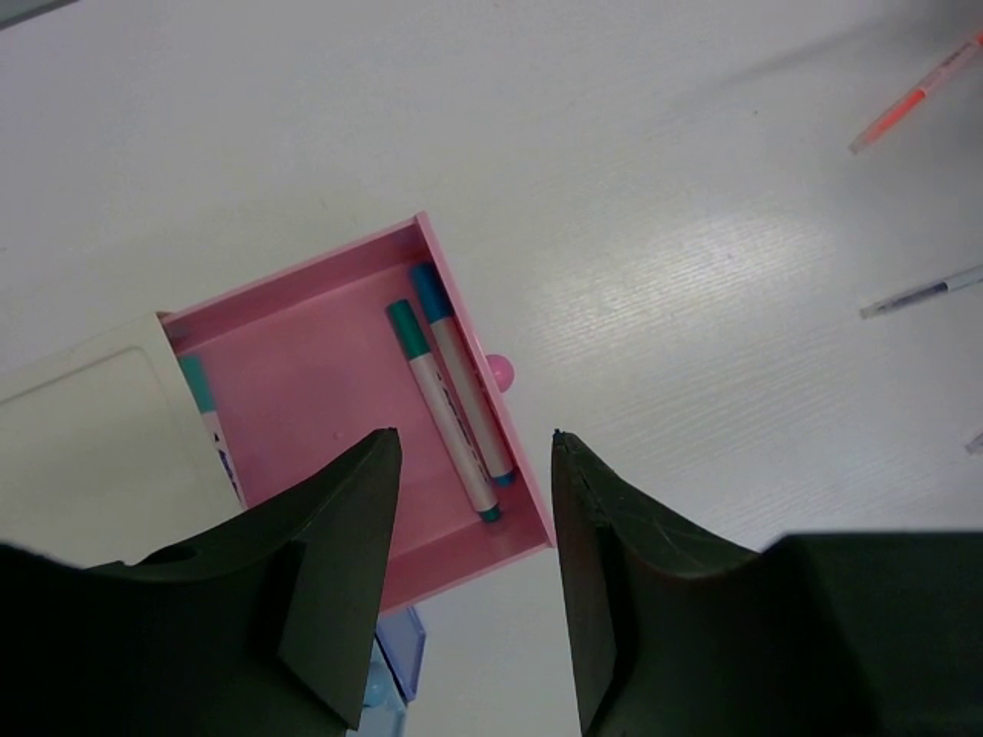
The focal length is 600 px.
In the photo, the teal cap at <401, 313> is found to the left of the gripper.
The left/right displacement of the pink drawer-box at <298, 346> relative to the tool tip is 9.5cm left.
